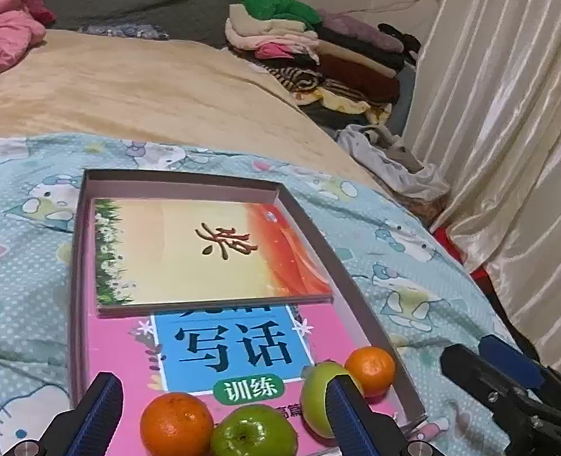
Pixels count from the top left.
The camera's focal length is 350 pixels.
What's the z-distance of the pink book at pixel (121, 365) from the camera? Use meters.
0.194
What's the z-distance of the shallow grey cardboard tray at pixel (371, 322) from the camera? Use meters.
0.280
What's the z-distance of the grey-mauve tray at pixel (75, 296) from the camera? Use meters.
0.199
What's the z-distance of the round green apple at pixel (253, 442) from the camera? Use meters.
0.143
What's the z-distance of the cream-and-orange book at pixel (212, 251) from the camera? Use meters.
0.304
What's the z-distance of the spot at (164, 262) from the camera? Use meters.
0.271
